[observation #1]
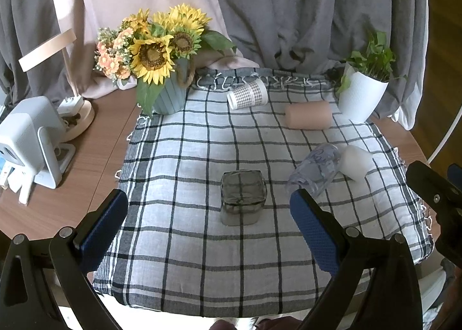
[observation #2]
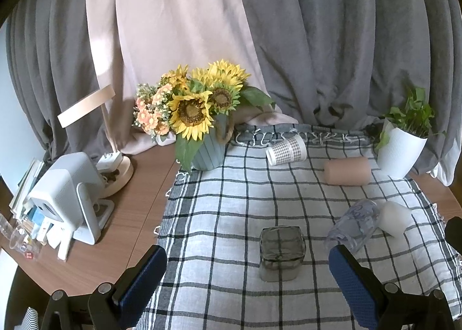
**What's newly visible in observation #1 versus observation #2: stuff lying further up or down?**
down

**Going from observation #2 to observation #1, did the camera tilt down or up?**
down

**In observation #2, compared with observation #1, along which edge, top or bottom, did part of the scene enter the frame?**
top

